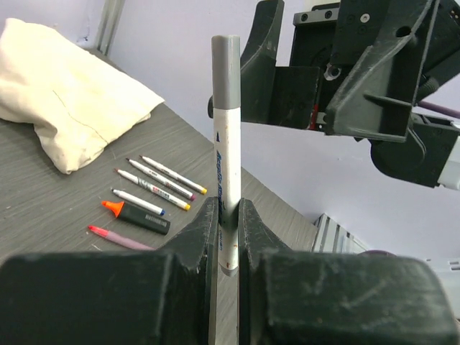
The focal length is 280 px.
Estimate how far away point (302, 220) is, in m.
0.62
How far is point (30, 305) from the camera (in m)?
0.03
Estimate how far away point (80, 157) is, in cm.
39.3
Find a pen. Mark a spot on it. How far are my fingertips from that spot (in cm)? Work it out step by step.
Where the fingertips would meet: pixel (225, 205), depth ~ 14.9 cm
Pen: pixel (224, 46), depth ~ 11.4 cm
Ahead = object depth - fingertip depth = 11.4 - 14.9 = -3.5 cm
Right of the fingertips ~ 0.0 cm
Down from the fingertips ~ -6.9 cm
Total distance = sqrt(ahead**2 + right**2 + down**2) = sqrt((-3.5)**2 + 0.0**2 + (-6.9)**2) = 7.7 cm
